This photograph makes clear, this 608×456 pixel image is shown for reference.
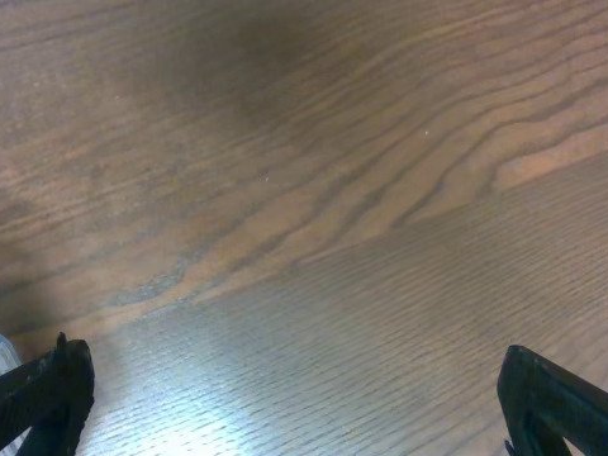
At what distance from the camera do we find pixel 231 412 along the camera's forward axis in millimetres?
266

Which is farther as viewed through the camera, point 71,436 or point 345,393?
point 345,393

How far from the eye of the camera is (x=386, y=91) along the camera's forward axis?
0.934 feet

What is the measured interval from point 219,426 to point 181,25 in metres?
0.26

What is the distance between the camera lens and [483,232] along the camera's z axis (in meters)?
0.29

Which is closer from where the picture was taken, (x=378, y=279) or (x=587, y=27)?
(x=378, y=279)

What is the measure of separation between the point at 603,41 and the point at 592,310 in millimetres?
198

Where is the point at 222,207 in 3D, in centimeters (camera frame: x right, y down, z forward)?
(-5.4, -1.4, 26.9)

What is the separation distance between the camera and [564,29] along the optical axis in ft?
0.99

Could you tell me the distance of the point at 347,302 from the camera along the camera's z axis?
277 mm

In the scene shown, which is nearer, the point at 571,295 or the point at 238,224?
the point at 238,224

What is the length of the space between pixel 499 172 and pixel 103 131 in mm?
271

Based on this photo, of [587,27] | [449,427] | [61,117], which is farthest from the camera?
[587,27]

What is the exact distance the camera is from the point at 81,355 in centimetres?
9.0

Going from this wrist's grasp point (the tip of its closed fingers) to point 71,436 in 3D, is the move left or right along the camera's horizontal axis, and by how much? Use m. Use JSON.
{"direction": "left", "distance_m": 0.047}

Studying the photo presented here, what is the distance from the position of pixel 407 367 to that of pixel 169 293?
0.547 ft

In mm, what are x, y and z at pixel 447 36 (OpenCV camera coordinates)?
(102, -136, 291)

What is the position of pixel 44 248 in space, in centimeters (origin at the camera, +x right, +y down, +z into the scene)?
(-16.4, 1.3, 25.5)

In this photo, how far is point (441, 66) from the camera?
0.950 ft

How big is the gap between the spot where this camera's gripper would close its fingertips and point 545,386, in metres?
0.05

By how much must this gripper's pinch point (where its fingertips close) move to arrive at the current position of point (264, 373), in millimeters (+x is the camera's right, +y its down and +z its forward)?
(-24, 61, 174)

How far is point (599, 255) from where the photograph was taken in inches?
11.80

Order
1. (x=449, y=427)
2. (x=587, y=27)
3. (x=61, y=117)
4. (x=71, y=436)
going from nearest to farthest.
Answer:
(x=71, y=436), (x=61, y=117), (x=449, y=427), (x=587, y=27)

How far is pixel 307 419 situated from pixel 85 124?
0.24 metres

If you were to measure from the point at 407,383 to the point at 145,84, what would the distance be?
265 mm

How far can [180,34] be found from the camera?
269 mm

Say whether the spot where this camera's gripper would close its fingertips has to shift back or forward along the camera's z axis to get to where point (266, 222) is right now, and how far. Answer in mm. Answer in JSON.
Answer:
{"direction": "forward", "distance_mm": 177}
